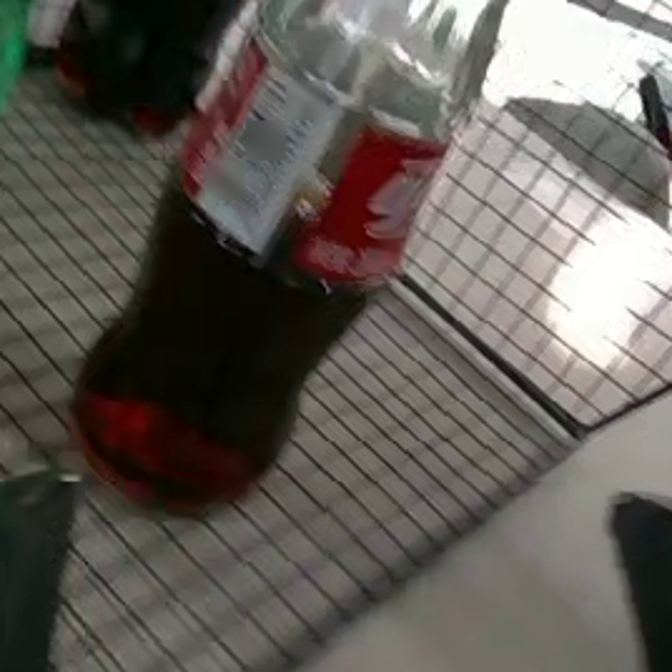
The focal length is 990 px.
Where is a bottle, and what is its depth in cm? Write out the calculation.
Pixel: (314, 151)
Edges: (206, 108), (418, 204)
Size in pixels = √((418 - 206)² + (204 - 108)²) = 233 px
True size ≈ 4.7 cm
Depth = focal length · true size / size in pixels = 990 · 4.7 / 233 = 20.0 cm
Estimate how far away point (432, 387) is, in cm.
33.3
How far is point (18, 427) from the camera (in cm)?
23.8
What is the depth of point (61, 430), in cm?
24.3
